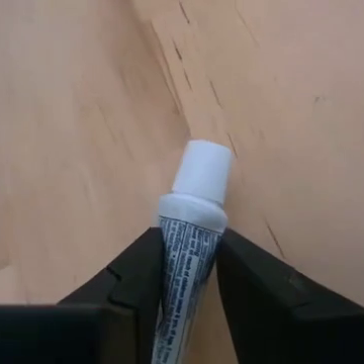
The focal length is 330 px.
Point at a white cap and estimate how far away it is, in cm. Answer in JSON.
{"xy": [204, 166], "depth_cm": 10.2}
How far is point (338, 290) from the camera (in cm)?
10.8
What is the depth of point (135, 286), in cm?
6.7
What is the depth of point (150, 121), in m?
0.145
